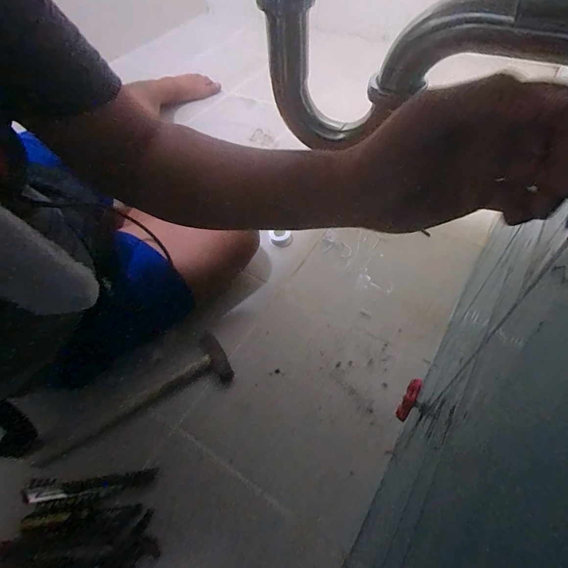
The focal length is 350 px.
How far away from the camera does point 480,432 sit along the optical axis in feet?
1.67

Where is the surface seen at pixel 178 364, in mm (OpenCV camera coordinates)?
(-180, 138, 595)

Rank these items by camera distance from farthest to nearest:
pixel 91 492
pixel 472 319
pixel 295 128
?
1. pixel 472 319
2. pixel 91 492
3. pixel 295 128

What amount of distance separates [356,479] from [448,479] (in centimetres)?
12.8

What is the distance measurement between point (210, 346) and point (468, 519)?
0.45 metres

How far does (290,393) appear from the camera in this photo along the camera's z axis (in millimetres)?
585

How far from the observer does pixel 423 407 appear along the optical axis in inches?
21.69

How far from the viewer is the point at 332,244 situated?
0.77 metres

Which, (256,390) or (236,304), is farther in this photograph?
(236,304)

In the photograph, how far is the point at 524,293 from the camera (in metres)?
0.55

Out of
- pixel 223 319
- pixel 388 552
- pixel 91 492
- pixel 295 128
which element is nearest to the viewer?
pixel 295 128

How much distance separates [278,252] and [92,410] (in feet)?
1.47

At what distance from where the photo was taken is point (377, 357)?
1.968 feet

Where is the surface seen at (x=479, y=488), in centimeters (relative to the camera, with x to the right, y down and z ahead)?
(26.5, 27.8, 47.2)

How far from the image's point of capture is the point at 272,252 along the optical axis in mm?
759

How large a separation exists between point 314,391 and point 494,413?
0.27 metres

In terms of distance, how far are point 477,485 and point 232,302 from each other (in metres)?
0.48

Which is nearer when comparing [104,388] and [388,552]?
[388,552]

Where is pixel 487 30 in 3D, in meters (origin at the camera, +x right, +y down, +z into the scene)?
(0.119, -0.148, 0.203)

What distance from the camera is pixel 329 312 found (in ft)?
2.17

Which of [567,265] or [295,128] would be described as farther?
[567,265]

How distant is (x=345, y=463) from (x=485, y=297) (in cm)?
34.5

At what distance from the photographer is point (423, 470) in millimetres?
495
